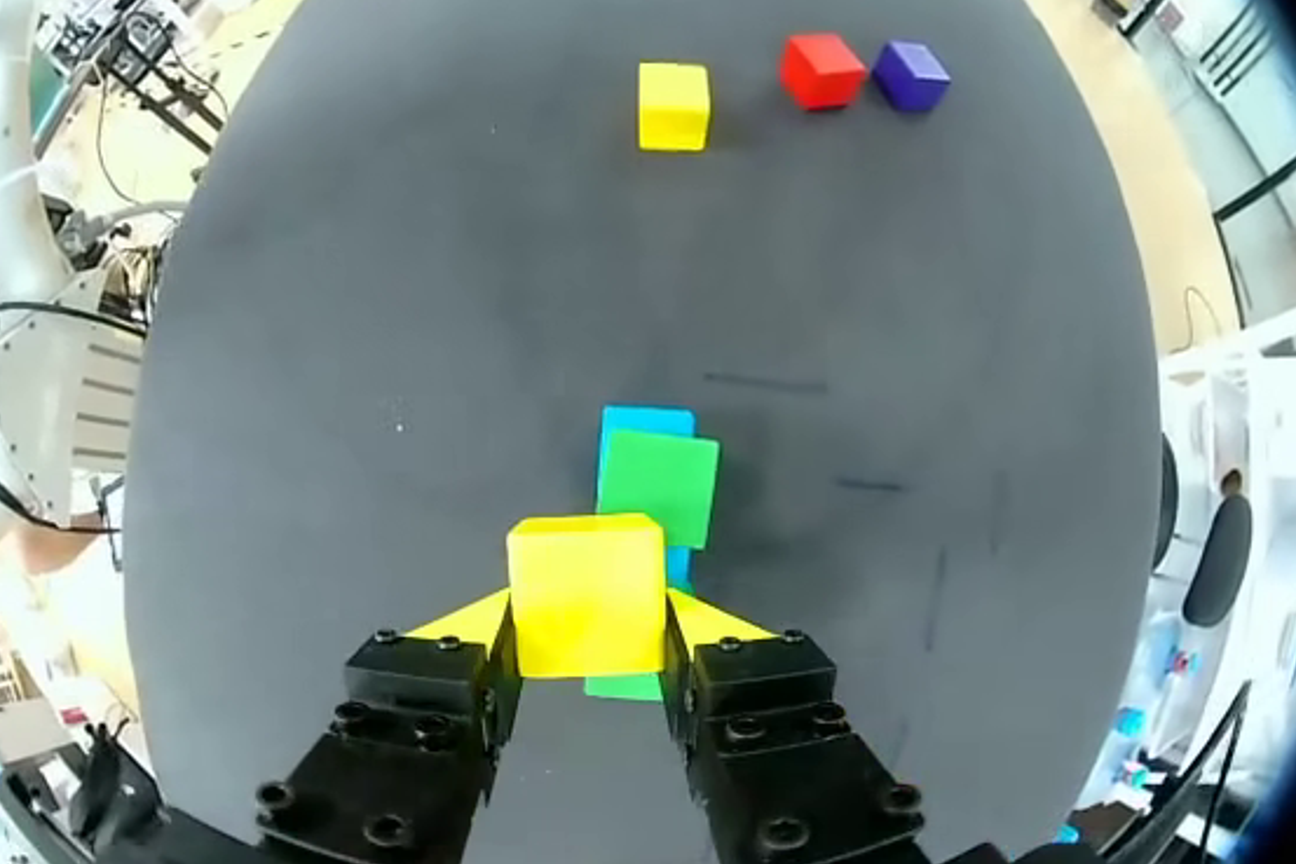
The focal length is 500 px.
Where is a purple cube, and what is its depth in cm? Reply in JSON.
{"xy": [912, 80], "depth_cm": 17.7}
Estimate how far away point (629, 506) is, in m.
0.129
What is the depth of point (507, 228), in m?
0.204
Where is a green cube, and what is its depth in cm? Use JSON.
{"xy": [657, 474], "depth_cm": 12.9}
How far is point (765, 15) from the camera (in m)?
0.215
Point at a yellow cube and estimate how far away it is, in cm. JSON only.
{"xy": [673, 87], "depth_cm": 17.7}
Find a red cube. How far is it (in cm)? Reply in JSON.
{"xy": [823, 71], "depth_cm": 17.5}
